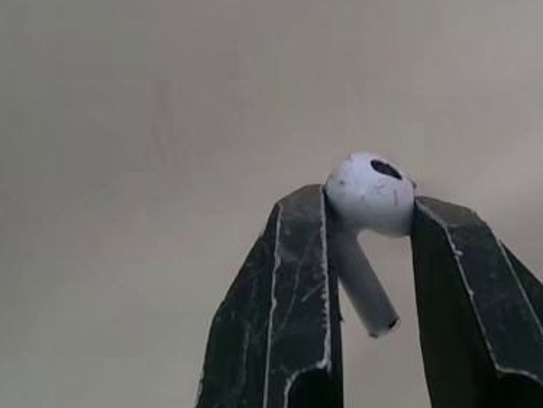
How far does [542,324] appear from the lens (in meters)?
0.063

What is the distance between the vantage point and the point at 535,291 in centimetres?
6.7

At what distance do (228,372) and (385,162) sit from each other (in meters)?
0.046

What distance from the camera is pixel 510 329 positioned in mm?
63

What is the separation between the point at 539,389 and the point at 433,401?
2.0cm

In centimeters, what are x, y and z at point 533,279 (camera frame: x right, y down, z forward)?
(3.3, 1.0, 6.9)

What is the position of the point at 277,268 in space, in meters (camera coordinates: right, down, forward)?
(0.001, 0.008, 0.072)

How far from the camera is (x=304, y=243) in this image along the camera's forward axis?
0.076 metres

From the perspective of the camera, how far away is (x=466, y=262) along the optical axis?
7.1cm

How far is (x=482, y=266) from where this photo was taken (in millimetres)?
70

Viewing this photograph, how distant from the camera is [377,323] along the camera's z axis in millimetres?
99

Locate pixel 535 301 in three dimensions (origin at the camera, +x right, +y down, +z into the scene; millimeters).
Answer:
(31, 12, 66)

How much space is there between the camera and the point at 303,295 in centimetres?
6.7

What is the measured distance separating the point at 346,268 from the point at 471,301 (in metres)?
0.032

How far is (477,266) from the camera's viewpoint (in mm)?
70
